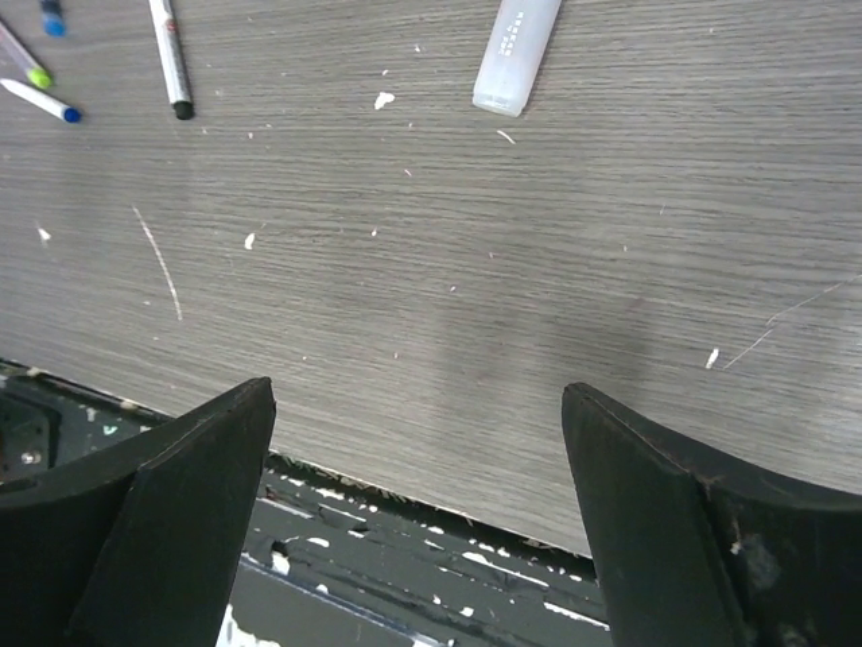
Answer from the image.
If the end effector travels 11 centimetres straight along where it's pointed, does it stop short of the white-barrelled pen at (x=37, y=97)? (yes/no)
yes
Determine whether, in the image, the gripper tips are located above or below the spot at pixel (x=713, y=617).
above
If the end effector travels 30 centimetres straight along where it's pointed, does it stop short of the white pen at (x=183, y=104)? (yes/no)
no
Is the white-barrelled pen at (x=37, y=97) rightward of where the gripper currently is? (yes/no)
no
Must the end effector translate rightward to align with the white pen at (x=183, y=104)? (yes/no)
no
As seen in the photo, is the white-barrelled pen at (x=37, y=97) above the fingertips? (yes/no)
yes
